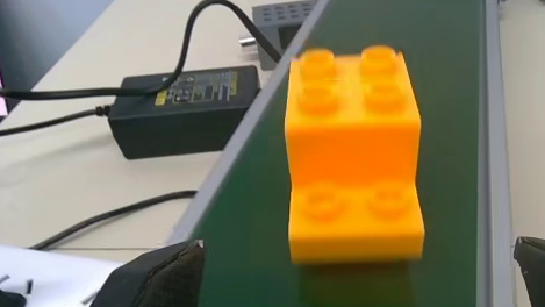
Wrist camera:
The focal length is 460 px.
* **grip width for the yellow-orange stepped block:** 0.034 m.
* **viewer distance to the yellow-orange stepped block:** 0.120 m.
